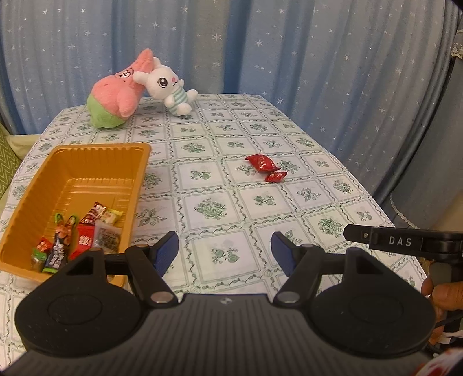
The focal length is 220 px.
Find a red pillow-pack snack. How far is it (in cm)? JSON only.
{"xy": [275, 176], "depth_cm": 42.1}
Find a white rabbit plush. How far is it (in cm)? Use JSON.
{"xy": [163, 84], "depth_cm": 51.3}
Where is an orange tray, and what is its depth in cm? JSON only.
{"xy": [76, 176], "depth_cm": 36.3}
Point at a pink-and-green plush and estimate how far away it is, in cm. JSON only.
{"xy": [113, 99], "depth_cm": 45.1}
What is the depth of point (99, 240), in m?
0.244
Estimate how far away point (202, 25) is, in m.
0.616
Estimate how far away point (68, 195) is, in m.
0.331
